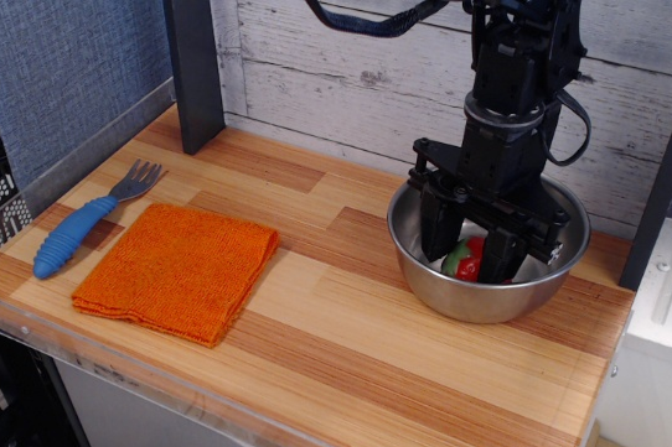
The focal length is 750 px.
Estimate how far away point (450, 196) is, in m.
0.434
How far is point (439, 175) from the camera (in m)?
0.433
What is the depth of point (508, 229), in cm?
40.4
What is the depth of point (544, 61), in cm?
36.1
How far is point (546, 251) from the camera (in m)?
0.400
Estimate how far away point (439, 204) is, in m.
0.431
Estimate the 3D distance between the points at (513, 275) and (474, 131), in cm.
9.6
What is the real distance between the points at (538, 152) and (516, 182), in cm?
2.0
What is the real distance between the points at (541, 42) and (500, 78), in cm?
2.4
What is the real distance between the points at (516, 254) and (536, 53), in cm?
11.1
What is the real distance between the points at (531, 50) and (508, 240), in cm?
9.9
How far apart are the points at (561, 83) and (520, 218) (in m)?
0.073
